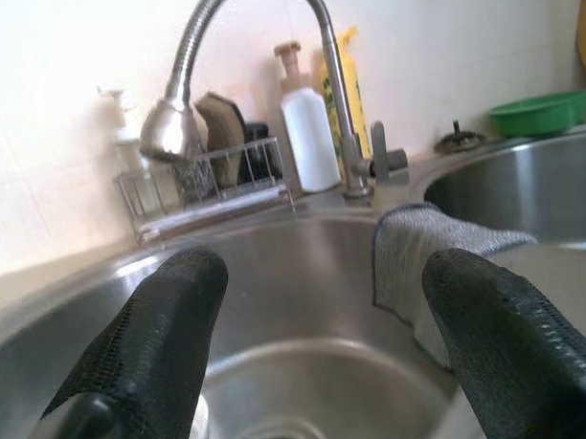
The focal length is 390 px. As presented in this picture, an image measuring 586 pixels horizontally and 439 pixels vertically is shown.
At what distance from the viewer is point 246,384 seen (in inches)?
17.17

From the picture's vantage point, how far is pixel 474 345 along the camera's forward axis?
78mm

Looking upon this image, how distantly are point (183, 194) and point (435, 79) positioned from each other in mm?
408

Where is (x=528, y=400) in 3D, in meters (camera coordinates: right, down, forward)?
(0.038, 0.030, 0.062)

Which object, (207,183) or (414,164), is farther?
(414,164)

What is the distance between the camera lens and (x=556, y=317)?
64mm

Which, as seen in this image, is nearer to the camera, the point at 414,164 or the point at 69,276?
the point at 69,276

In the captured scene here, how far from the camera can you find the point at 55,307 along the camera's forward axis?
36.2 cm

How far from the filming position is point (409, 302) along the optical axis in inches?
13.32

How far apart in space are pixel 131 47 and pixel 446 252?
1.608 feet

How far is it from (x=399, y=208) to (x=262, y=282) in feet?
0.595

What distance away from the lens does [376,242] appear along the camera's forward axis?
1.215 ft

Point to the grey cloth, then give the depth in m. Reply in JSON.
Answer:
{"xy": [417, 258], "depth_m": 0.315}

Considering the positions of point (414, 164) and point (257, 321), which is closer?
point (257, 321)

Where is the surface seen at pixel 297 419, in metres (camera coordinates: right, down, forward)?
(0.004, 0.202, 0.393)

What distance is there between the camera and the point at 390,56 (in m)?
0.557

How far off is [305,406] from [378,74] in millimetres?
445

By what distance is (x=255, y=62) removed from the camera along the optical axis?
0.514m
